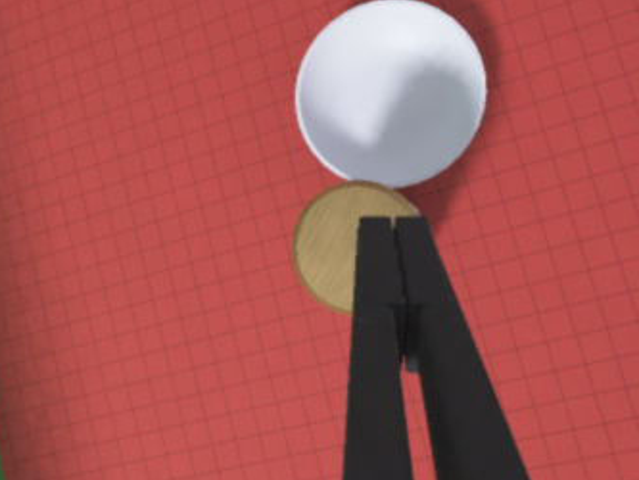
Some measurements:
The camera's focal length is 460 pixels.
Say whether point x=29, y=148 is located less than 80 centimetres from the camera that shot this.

Yes

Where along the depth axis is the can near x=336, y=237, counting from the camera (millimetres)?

246 millimetres

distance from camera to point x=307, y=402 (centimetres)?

36.9 centimetres

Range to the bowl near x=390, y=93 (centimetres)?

34.0 centimetres

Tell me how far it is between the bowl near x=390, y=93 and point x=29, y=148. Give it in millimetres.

326 millimetres

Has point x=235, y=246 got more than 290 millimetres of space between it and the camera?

Yes

